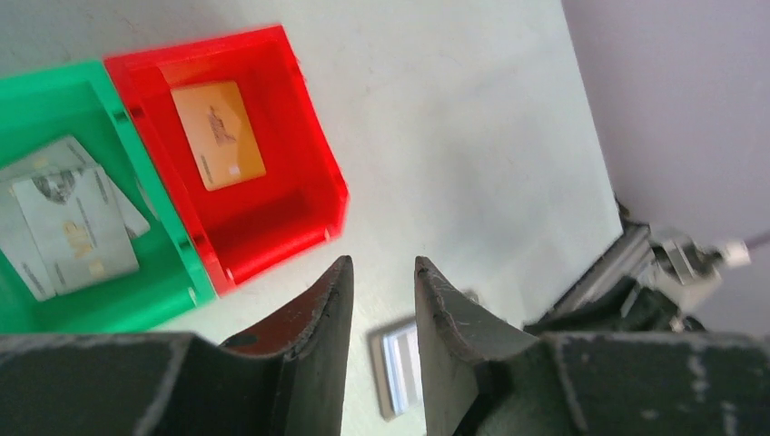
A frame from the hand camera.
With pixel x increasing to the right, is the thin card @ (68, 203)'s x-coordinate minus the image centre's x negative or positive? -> Negative.
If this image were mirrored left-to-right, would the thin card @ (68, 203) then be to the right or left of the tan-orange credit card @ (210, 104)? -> Right.
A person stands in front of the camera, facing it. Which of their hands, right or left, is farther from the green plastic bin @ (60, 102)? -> Left.
